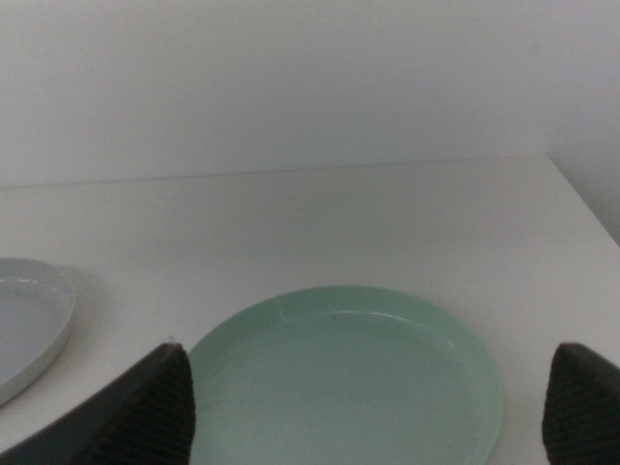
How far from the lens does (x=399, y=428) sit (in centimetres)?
32.4

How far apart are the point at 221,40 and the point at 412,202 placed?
0.249m

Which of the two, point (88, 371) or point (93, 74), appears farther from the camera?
point (93, 74)

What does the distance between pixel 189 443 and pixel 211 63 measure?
53.4 cm

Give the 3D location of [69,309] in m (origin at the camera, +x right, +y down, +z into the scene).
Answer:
(-0.172, 0.055, 0.430)

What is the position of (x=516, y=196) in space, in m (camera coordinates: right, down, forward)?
(0.201, -0.035, 0.562)

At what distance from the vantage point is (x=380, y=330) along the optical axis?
392mm

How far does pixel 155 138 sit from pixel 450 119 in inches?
12.55

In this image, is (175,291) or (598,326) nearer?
(598,326)

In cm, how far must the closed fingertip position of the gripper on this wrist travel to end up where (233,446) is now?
23.0

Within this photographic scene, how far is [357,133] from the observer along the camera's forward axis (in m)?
0.632

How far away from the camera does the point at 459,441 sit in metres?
0.310

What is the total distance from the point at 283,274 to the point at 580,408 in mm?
378

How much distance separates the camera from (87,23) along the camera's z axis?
23.07 inches

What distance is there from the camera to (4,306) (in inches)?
17.78

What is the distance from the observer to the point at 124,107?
24.72 inches

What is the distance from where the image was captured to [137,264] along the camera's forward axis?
19.57 inches

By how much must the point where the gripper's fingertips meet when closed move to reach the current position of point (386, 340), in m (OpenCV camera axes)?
(0.038, 0.040, 0.266)

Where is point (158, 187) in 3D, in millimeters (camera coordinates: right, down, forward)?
(-160, -47, 628)

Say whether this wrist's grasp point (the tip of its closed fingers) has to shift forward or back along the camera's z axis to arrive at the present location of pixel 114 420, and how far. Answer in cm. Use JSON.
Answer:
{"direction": "back", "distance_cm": 3.1}

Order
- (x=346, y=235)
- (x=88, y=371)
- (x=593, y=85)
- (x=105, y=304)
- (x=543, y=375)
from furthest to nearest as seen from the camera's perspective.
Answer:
(x=593, y=85) > (x=346, y=235) > (x=105, y=304) > (x=88, y=371) > (x=543, y=375)

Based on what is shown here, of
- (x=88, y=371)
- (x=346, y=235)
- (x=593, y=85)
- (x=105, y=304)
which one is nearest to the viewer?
(x=88, y=371)

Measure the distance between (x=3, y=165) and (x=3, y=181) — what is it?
0.064 ft

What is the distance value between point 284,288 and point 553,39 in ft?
1.222

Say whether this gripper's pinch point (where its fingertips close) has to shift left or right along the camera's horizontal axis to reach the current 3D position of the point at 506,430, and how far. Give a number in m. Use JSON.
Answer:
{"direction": "right", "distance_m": 0.096}

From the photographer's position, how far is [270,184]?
0.623 m

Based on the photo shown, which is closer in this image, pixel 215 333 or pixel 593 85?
pixel 215 333
